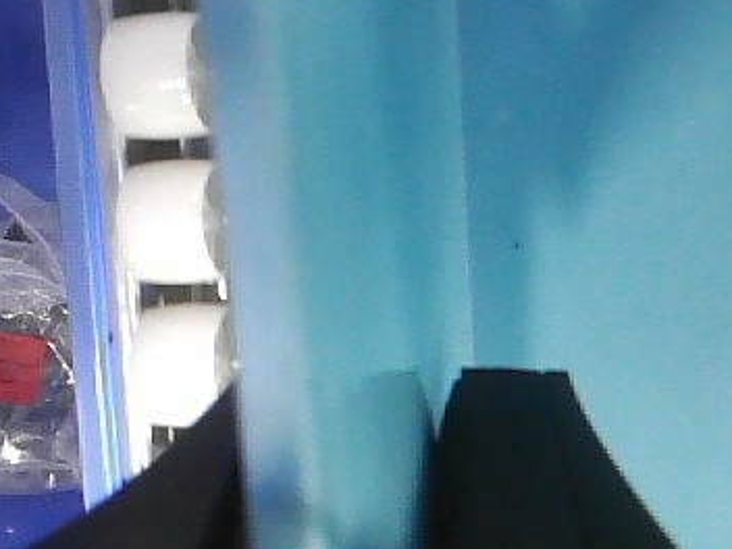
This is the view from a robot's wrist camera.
In camera coordinates, the blue box located at (352, 177) has a depth of 0.093 meters.
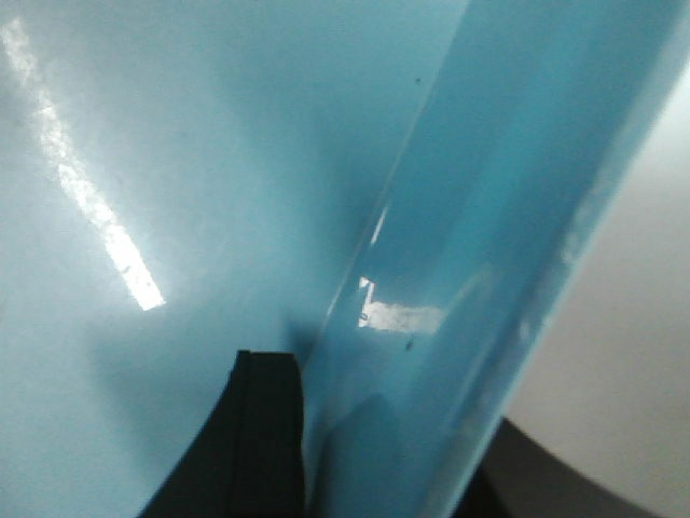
In camera coordinates, the wall located at (474, 216) has a depth of 0.075 meters.
